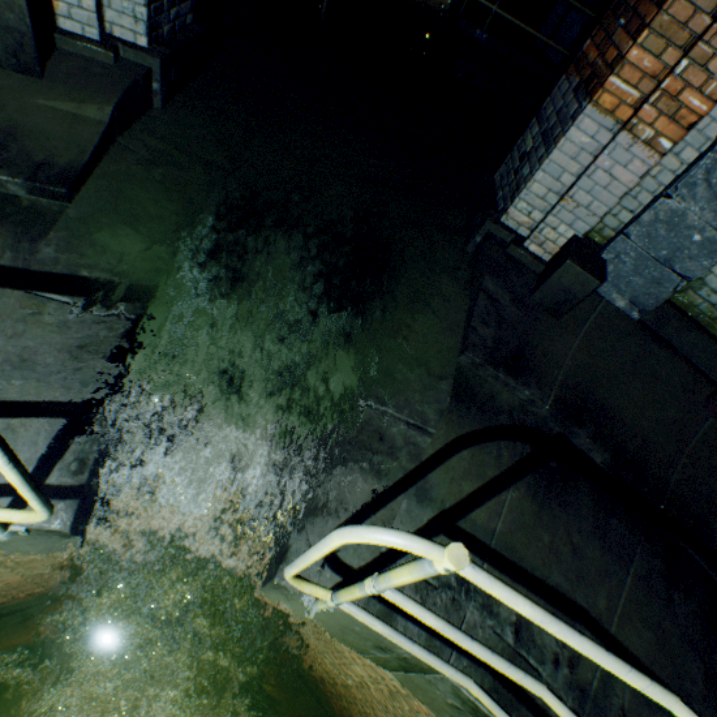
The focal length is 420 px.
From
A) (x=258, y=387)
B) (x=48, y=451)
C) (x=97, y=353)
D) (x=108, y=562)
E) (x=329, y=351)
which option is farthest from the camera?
(x=108, y=562)

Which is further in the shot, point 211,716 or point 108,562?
point 211,716

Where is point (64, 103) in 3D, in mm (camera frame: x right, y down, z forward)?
(-2008, -1736, 2974)

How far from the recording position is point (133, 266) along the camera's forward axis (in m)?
2.76

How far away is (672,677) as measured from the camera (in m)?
2.41

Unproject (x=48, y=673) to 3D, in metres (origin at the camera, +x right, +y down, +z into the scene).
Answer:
(-6.77, 6.90, 8.91)

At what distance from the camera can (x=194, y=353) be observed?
277cm

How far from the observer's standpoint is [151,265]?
2.83 meters

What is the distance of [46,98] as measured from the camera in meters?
2.94

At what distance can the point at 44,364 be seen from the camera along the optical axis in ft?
7.17

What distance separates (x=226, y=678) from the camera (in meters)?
9.84

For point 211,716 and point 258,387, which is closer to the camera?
point 258,387

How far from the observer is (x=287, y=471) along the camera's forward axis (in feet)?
8.79

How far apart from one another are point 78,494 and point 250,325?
1.48 meters

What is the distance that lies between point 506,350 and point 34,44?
12.6ft

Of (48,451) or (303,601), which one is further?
(303,601)

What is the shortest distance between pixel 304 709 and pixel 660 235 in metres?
9.21

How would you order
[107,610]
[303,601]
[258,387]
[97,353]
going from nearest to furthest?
1. [303,601]
2. [97,353]
3. [258,387]
4. [107,610]

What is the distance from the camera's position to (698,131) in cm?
298

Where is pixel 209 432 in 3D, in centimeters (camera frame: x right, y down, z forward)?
(-94, 47, 262)

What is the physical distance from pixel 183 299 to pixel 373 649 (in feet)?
8.25

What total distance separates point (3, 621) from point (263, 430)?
617cm

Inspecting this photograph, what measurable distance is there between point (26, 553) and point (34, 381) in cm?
92
